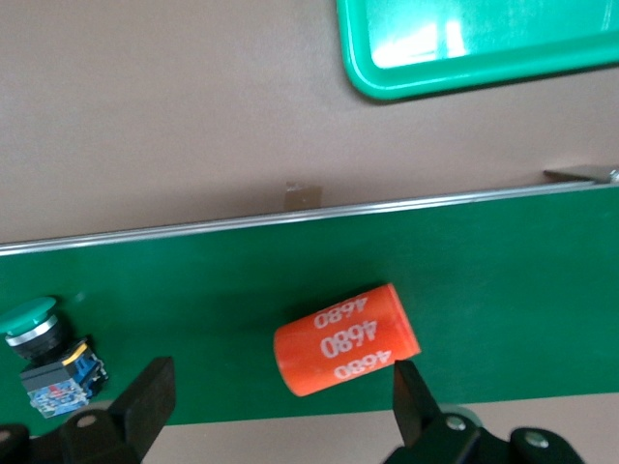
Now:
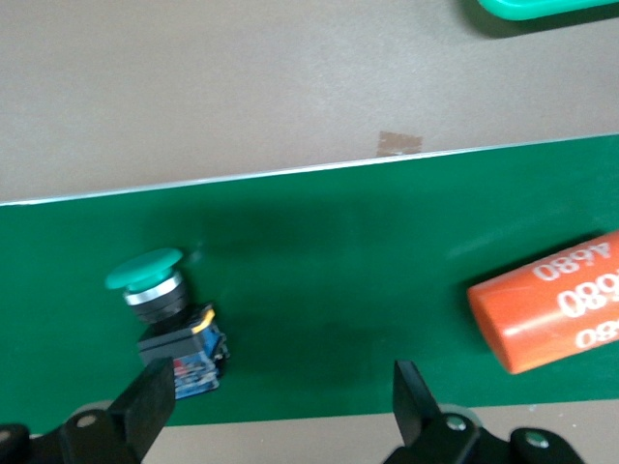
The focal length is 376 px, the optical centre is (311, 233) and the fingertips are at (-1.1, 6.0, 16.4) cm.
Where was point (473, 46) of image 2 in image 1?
[359, 112]
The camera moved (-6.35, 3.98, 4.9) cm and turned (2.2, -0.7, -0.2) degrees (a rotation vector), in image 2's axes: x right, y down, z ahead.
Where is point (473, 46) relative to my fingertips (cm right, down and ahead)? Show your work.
In image 1: (359, 112)
Lens distortion: small
With the camera's turn undone = (359, 112) rotated by (-2.2, 0.7, 0.2) degrees = (363, 128)
Parallax in x = 363 - 473 = -110 px
Pixels from centre = 363 - 311 = 52 px
Depth = (focal length × move right - pixels from centre × move ahead) / parallax = (376 × (-6.35) - 52 × 4.9) / (-110) = (-2387.6 - 254.8) / (-110) = -2642.4 / (-110) = 24.0 cm
Right of the camera ≈ 10.4 cm
Down from the camera ≈ -12.1 cm
Offset = (right, down, depth) - fingertips = (10.4, -12.1, 24.0) - (-1.1, 6.0, 16.4) = (11.5, -18.1, 7.6) cm
Would closing now pinch that exact spot? no
